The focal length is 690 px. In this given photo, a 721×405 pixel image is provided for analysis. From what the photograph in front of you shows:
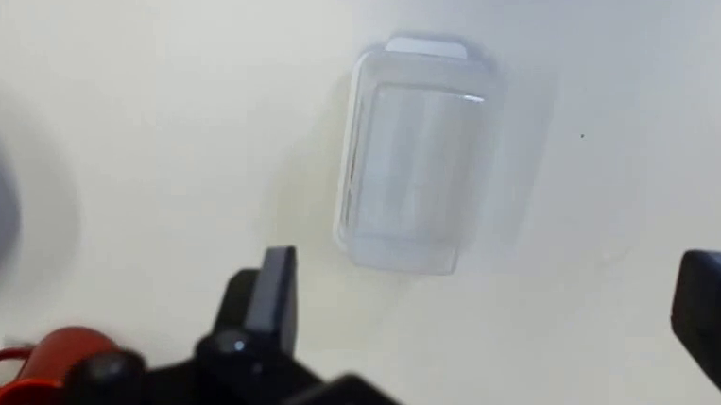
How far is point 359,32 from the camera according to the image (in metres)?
0.501

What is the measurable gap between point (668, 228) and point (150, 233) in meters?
0.420

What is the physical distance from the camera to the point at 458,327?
601 mm

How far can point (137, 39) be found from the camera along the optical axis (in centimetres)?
50.5

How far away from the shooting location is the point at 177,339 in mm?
611

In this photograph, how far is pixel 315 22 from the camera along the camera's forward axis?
498mm

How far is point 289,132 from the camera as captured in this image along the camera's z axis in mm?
532

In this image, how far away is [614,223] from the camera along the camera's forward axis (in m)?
0.559

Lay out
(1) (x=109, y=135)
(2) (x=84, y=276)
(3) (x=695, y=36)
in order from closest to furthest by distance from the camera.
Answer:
(3) (x=695, y=36)
(1) (x=109, y=135)
(2) (x=84, y=276)

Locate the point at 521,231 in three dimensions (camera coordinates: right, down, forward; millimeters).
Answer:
(130, 24, 563)

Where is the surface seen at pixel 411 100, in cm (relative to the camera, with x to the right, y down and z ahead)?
(3.8, -7.6, 51.7)

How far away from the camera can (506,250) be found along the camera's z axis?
0.570 meters

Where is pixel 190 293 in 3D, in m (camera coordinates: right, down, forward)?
(-0.145, 0.078, 0.592)

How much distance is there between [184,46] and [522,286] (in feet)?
1.089

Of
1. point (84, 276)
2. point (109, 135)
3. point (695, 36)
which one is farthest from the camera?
point (84, 276)

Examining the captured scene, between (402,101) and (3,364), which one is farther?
(3,364)

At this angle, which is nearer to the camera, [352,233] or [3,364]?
[352,233]

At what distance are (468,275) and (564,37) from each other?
0.674 feet

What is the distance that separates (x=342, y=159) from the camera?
0.539 metres

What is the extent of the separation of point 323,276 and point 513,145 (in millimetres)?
189

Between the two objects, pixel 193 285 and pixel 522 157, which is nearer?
pixel 522 157

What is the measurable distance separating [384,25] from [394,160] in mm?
103

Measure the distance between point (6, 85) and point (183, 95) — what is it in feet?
0.440
